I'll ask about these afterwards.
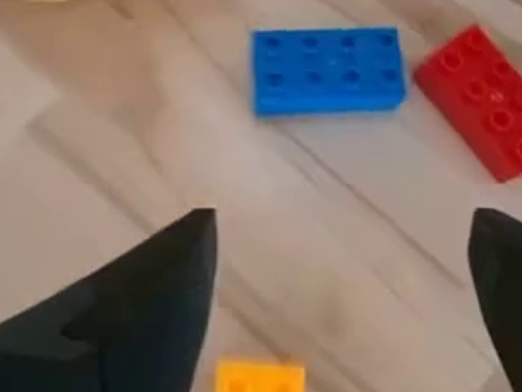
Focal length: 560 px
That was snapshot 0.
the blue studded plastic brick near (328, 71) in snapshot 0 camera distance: 231 mm
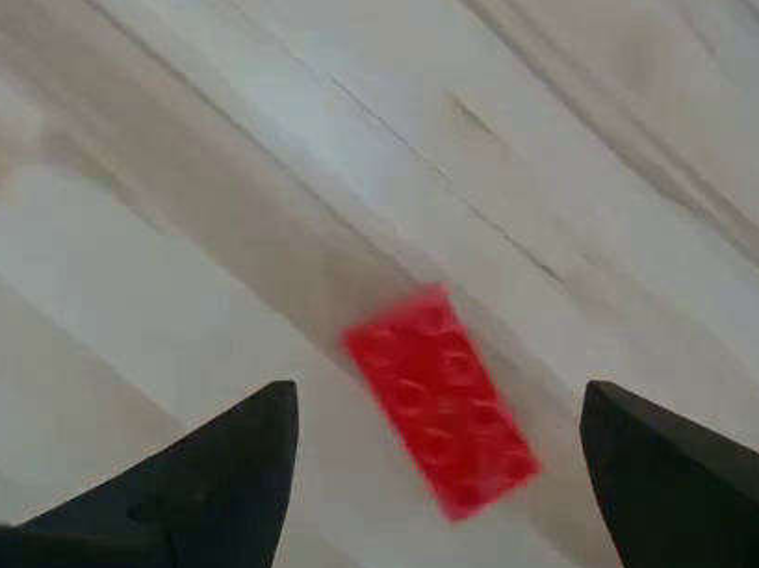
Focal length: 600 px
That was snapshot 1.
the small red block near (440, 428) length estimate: 63 mm
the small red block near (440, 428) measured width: 30 mm
